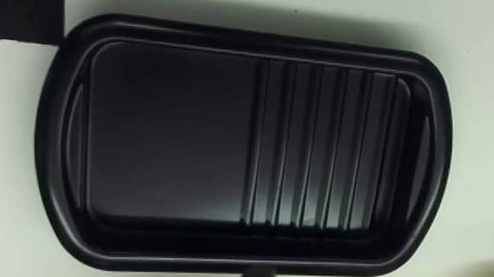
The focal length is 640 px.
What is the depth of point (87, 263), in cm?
39.5
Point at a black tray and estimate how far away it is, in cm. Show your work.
Position in the image: (243, 147)
Opposite edges: (36, 132), (444, 185)
Size in the image = √((444 - 36)² + (185 - 132)²) = 411 px
Physical size ≈ 26.2 cm
Distance from the camera = focal length · physical size / size in the image = 640 · 26.2 / 411 = 40.8 cm
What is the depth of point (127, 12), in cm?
37.8
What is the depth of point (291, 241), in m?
0.445
